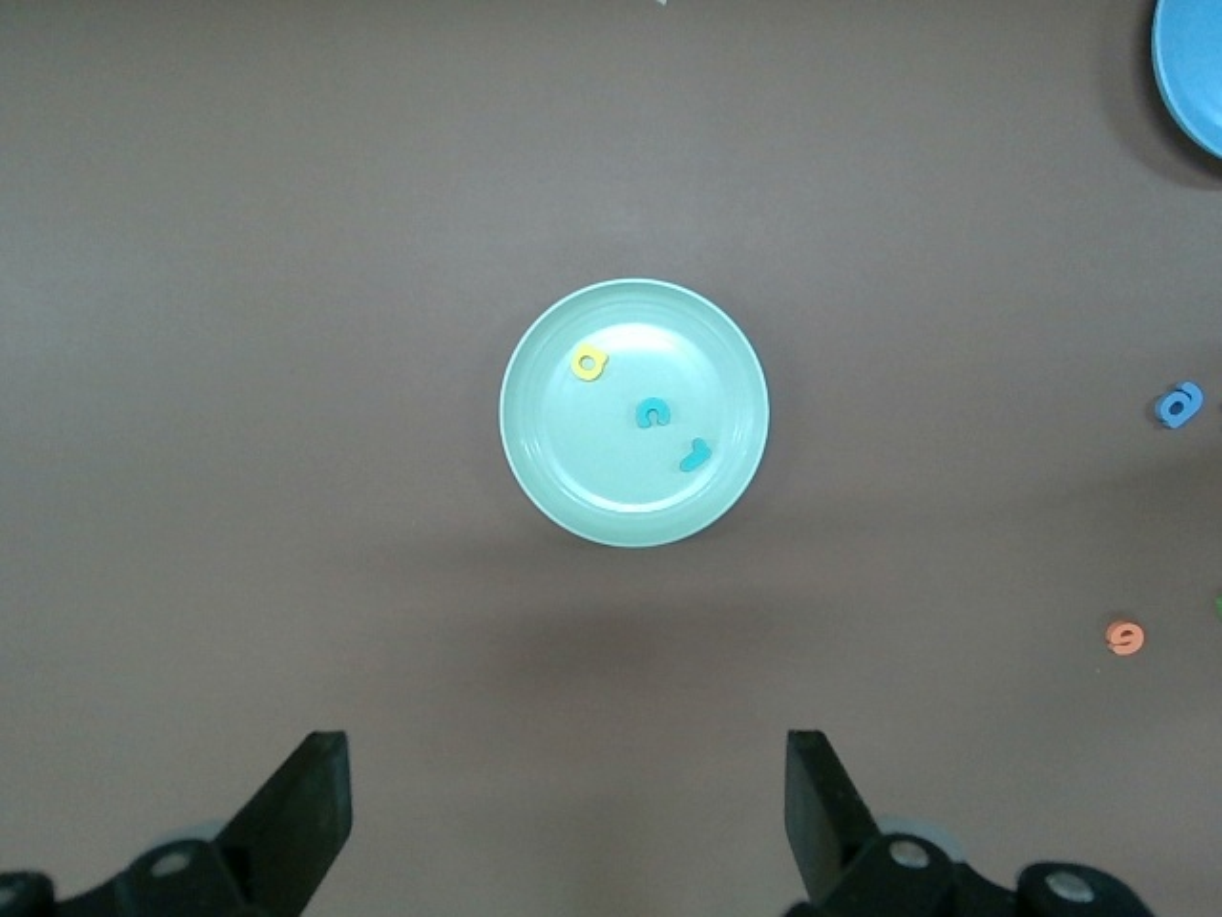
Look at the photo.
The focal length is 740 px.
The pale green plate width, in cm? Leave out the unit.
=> 19.8
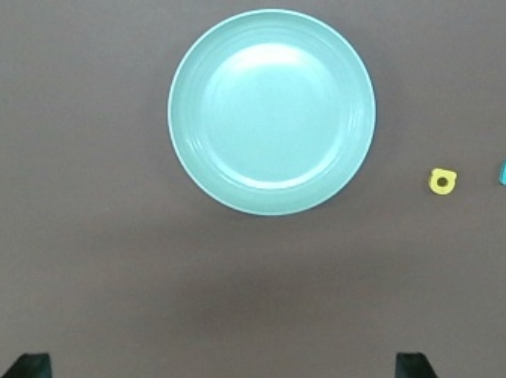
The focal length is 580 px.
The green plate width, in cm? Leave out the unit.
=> 19.7
